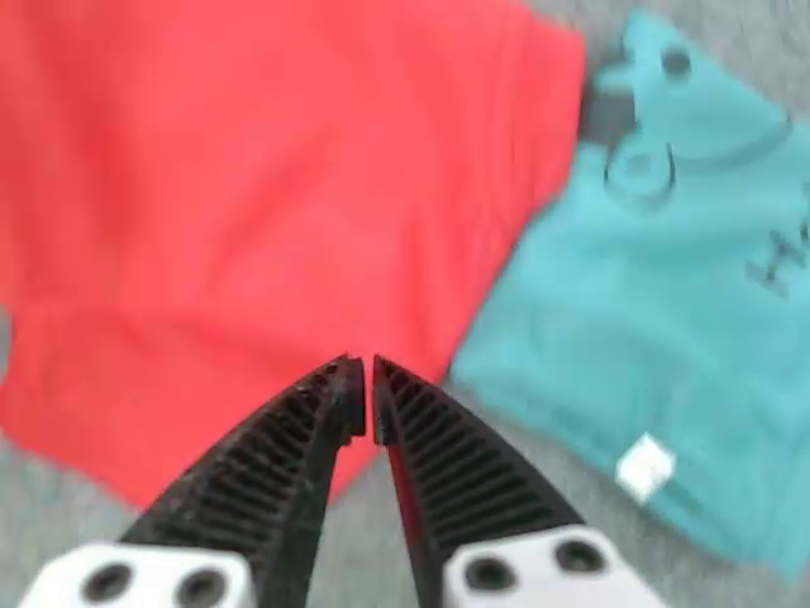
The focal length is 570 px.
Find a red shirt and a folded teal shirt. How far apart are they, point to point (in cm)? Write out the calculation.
Red shirt: at (253, 191), depth ≈ 19.3 cm
Folded teal shirt: at (658, 343), depth ≈ 20.3 cm
Offset across the image ≈ 14.9 cm
Depth offset = 20.3 - 19.3 = 1.0 cm
Distance = √(offset across the image² + depth offset²) = √(14.9² + 1.0²) = 14.9 cm
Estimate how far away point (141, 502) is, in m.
0.206
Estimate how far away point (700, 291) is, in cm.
21.1
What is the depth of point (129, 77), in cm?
18.2
